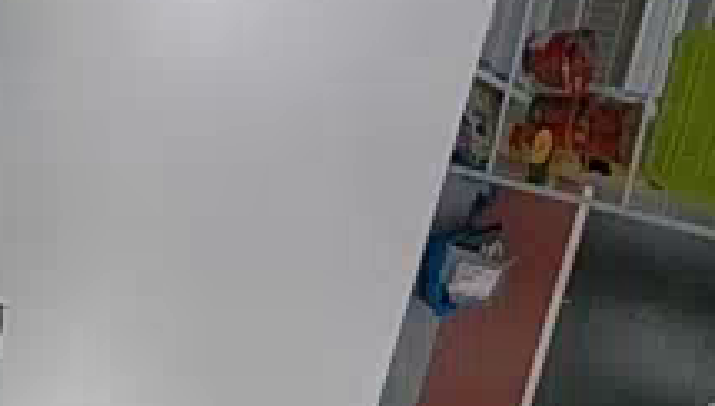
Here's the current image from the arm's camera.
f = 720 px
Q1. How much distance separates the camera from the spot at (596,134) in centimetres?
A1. approx. 150.7 cm

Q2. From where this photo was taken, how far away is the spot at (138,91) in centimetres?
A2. approx. 32.8 cm

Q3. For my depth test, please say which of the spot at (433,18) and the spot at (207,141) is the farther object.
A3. the spot at (433,18)

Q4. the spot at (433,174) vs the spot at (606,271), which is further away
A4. the spot at (606,271)

